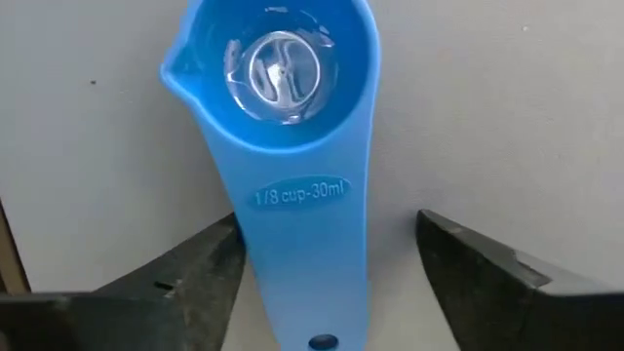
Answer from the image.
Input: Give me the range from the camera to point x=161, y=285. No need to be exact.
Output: Approximately 0.06 m.
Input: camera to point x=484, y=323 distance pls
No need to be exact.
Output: Approximately 0.07 m.
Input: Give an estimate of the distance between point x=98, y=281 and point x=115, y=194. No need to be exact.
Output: Approximately 0.04 m.
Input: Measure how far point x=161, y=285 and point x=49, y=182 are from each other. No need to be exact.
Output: Approximately 0.09 m.
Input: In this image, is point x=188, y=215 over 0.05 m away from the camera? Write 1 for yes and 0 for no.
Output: 1
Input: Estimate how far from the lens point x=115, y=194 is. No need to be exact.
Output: Approximately 0.12 m.
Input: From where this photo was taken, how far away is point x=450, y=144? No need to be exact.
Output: Approximately 0.11 m.
